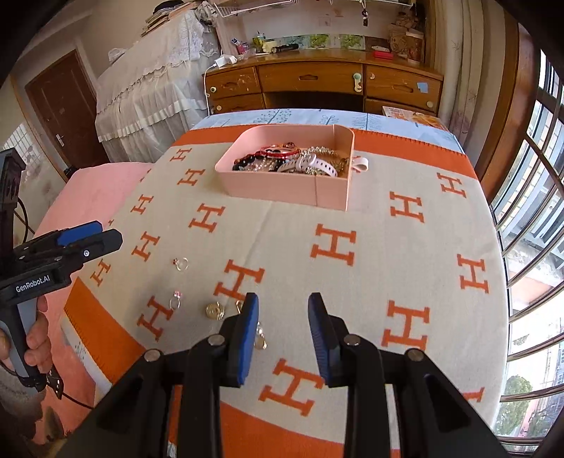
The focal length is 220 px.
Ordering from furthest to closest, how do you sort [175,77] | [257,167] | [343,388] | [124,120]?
[124,120]
[175,77]
[257,167]
[343,388]

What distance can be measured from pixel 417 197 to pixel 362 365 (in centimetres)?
26.0

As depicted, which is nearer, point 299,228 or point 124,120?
point 299,228

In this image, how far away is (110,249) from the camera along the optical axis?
14.2 centimetres

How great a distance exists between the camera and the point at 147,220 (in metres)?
0.31

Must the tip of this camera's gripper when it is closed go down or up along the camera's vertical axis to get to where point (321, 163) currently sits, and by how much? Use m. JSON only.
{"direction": "up", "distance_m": 0.124}

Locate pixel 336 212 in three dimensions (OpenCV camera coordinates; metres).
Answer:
(0.064, -0.037, 0.252)

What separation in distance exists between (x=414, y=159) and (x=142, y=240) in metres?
0.46

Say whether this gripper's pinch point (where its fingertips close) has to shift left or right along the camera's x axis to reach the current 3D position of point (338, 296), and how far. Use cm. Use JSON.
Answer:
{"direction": "right", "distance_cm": 5.2}

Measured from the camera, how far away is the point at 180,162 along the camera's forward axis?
0.39 meters

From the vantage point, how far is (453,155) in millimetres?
283

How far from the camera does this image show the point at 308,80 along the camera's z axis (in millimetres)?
766

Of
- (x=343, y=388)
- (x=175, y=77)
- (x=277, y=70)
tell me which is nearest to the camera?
(x=343, y=388)

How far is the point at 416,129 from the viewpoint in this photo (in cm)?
34.4

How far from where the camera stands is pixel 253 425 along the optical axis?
0.453ft

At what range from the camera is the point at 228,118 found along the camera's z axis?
1.602 ft

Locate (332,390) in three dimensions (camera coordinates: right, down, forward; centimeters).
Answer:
(4.3, 12.5, 14.8)

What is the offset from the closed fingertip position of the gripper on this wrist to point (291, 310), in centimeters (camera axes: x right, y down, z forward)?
(0.7, 2.7, 6.7)

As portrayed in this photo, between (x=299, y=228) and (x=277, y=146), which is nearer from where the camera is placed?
(x=299, y=228)

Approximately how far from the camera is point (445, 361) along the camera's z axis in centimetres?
13.6

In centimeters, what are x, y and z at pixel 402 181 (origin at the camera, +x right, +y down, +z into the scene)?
(17.0, -8.7, 26.4)

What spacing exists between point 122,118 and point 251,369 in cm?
191.5

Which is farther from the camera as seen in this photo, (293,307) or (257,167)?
(257,167)

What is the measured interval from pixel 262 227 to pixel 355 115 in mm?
356

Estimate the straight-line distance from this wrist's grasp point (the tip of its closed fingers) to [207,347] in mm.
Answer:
66

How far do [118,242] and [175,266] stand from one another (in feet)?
0.34

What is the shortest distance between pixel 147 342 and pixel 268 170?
11.22 inches
